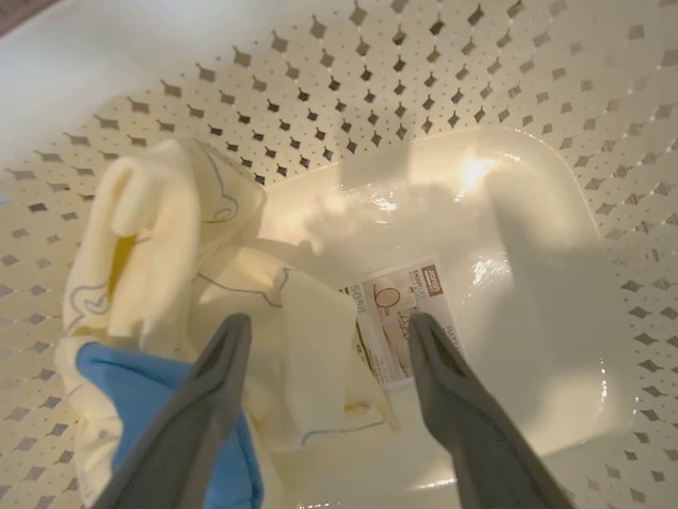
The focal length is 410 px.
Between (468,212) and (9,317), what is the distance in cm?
24.5

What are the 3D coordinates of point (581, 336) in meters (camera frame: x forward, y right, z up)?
(0.216, 0.128, -0.043)

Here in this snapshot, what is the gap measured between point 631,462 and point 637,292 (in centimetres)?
8.9

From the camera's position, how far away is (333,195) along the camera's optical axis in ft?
0.72

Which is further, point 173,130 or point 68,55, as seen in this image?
point 173,130

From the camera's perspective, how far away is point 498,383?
213 mm

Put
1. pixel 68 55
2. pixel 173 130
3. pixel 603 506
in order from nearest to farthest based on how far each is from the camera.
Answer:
1. pixel 68 55
2. pixel 173 130
3. pixel 603 506

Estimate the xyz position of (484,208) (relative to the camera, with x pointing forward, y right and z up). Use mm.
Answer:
(218, 76, 24)

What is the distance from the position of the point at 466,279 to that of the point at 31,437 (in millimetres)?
244

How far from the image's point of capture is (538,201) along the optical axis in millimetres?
218

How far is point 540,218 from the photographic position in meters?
0.22

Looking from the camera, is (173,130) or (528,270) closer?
(173,130)

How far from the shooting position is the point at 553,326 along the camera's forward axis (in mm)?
216

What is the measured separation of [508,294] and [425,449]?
0.306ft

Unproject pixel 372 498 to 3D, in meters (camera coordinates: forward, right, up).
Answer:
(0.218, 0.018, -0.132)

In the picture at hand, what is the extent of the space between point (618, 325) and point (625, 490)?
0.281 feet

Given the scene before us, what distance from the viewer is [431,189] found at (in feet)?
0.71

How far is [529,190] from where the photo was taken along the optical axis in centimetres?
21.8

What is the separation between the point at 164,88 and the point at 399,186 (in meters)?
0.13

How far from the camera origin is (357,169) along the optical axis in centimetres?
20.5

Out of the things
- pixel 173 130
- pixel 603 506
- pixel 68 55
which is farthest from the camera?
pixel 603 506

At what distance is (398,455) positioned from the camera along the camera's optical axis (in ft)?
0.71

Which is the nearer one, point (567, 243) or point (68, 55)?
point (68, 55)
